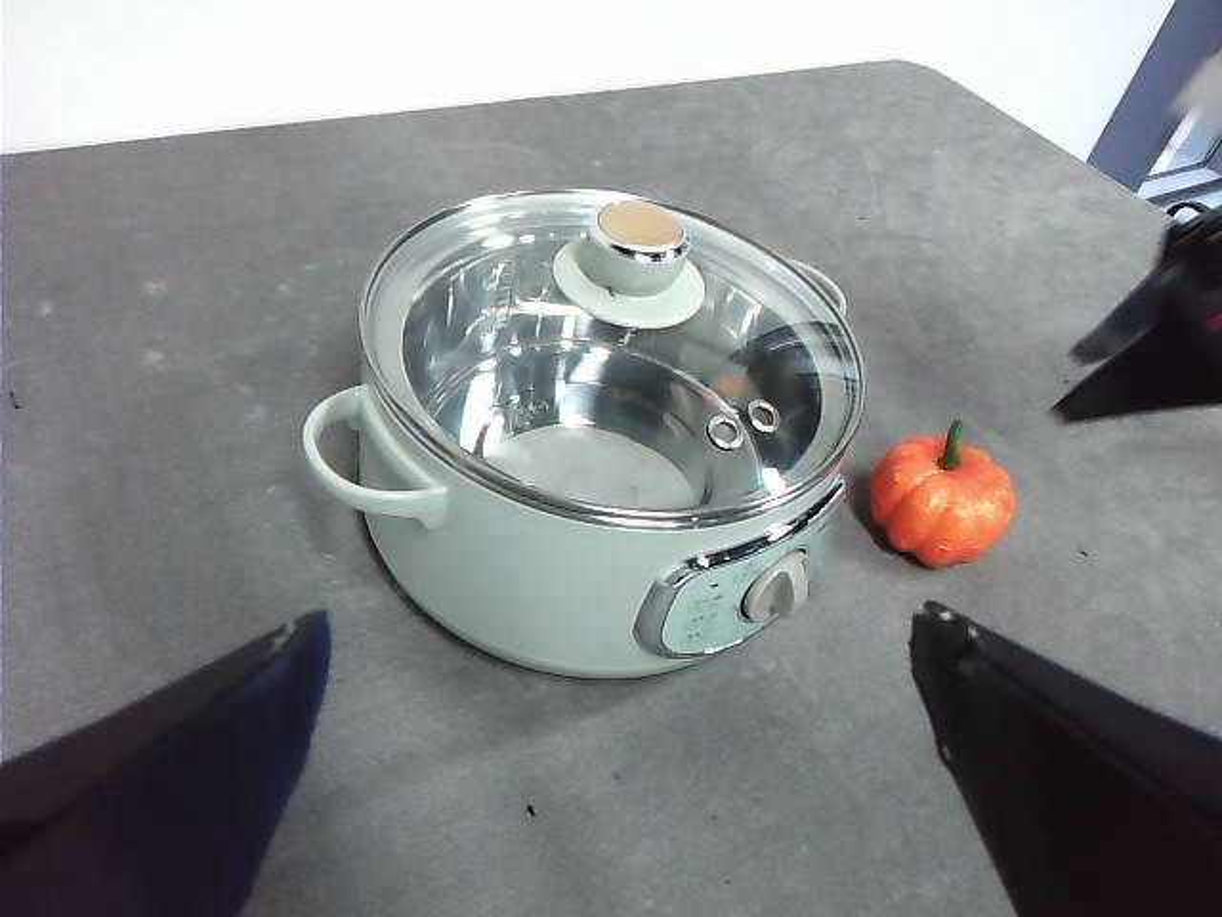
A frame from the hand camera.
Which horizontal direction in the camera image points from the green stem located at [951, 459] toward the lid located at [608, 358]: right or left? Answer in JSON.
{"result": "left"}
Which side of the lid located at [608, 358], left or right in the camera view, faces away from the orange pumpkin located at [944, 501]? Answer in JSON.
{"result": "left"}
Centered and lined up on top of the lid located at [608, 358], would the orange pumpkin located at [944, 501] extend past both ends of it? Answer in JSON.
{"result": "no"}
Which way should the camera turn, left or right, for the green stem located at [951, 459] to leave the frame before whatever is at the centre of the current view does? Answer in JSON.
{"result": "left"}
